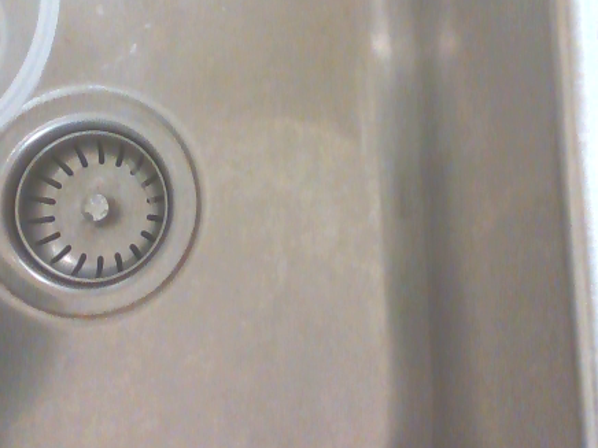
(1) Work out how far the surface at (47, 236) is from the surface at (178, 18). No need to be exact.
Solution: ~12 centimeters
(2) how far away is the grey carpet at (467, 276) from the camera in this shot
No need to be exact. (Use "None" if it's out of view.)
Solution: None
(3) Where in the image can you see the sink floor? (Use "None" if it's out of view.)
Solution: (292, 308)
